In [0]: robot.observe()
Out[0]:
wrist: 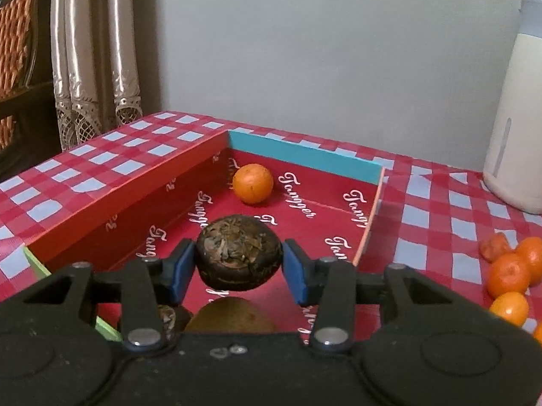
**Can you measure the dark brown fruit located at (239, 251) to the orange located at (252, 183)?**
roughly 171 mm

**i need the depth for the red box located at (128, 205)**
roughly 228 mm

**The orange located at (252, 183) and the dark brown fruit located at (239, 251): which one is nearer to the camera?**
the dark brown fruit

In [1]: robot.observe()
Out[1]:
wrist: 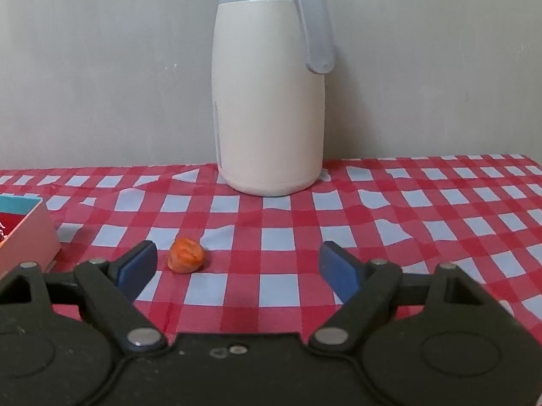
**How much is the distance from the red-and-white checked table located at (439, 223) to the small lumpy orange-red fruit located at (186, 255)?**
roughly 248 mm

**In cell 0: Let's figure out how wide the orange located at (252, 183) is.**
roughly 40 mm

